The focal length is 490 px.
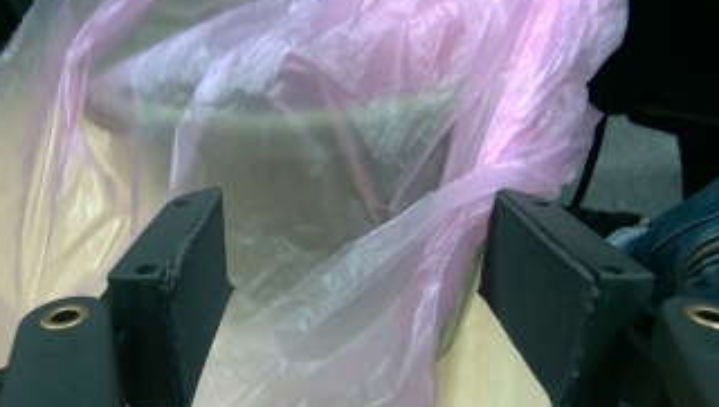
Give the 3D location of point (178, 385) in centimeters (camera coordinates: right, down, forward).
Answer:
(-2.9, 2.9, 7.4)

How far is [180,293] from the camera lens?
74mm

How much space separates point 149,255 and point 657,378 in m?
0.075

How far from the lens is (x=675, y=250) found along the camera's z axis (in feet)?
1.017

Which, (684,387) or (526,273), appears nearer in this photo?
(684,387)

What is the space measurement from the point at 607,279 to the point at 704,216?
0.284 m

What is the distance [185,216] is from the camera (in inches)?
3.53

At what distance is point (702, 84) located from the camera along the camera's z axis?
0.488m

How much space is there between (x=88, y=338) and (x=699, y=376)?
0.245 feet

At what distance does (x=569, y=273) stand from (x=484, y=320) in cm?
24.4

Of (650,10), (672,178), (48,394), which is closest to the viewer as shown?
(48,394)

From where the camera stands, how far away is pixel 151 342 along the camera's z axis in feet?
0.234

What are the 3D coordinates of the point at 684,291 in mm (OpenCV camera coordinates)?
(169, 46, 268)

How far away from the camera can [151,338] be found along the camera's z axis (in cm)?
7.1

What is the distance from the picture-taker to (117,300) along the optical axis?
2.75 inches

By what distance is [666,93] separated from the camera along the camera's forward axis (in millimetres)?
495

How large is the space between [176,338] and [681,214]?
0.363m

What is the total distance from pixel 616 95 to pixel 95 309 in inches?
21.60

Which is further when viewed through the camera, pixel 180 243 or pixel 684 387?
pixel 180 243

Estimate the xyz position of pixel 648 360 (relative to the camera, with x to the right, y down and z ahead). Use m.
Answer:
(0.039, 0.022, 0.069)

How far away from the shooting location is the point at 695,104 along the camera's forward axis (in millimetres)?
484

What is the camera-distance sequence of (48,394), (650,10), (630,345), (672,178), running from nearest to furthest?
(48,394)
(630,345)
(650,10)
(672,178)

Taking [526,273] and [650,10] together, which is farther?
[650,10]
